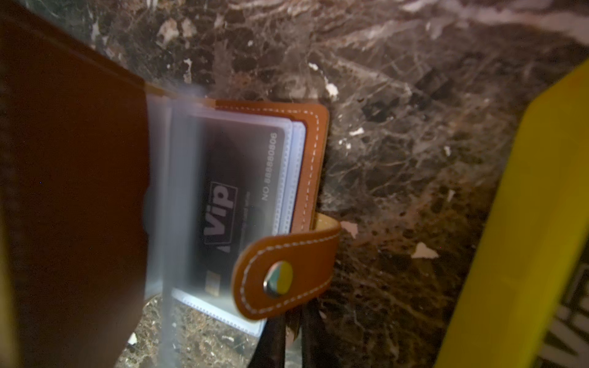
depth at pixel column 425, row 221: 78 millimeters.
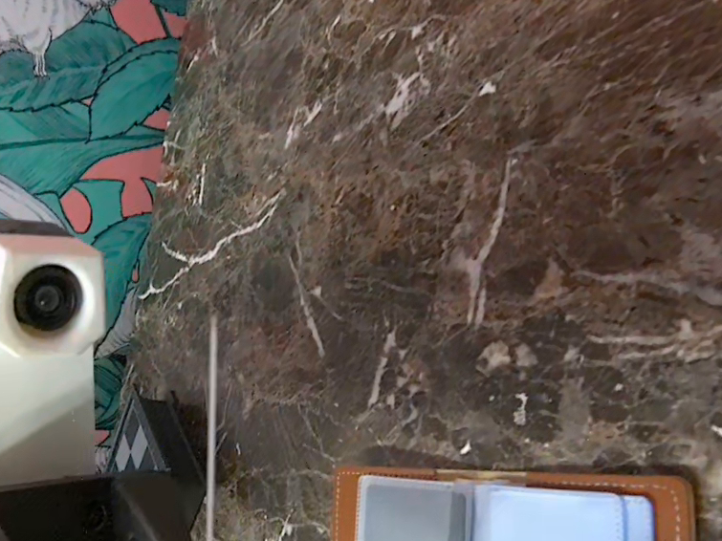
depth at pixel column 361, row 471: 322 millimeters.
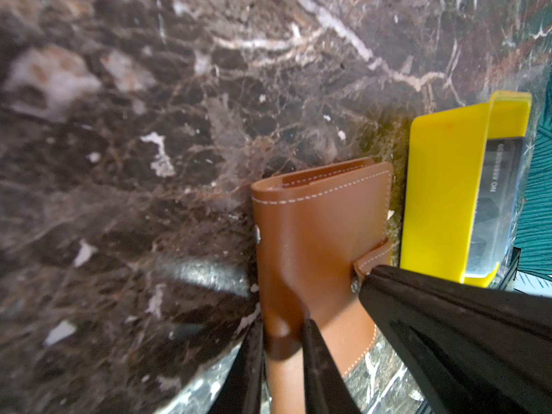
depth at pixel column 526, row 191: 478 millimeters.
